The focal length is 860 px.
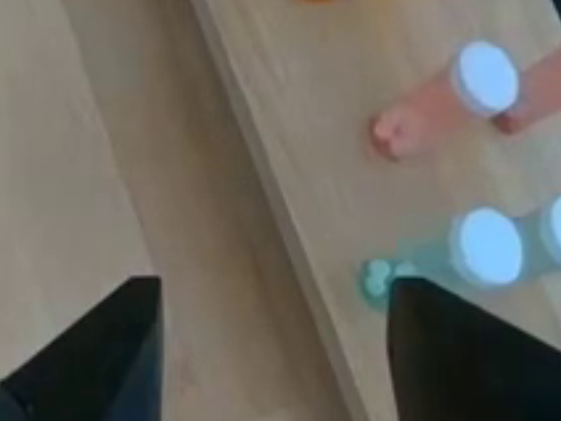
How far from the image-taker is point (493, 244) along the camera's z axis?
0.297 meters

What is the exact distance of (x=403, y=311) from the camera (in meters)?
0.104

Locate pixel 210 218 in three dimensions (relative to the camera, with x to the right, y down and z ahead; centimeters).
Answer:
(-3.1, 0.3, 37.0)

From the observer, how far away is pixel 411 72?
390 mm

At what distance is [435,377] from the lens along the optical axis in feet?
0.308

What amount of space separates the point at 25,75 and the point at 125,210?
0.070 metres

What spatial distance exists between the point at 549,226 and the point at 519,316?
73 millimetres

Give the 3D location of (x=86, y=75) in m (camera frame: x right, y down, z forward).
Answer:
(-0.083, -0.058, 0.361)

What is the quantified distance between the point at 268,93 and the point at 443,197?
0.291 feet

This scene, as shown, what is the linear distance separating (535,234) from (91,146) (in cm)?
17.5

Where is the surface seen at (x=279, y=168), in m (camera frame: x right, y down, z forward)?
(-0.002, -0.017, 0.340)

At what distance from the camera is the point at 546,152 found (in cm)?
41.6

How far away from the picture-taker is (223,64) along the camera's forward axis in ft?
1.144

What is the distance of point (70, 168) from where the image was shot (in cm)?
34.5

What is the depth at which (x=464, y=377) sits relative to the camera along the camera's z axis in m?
0.087

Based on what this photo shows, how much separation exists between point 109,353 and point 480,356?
0.036m

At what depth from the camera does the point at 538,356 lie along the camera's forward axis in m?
0.088

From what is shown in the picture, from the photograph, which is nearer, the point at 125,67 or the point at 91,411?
the point at 91,411

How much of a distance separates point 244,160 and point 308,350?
87 mm
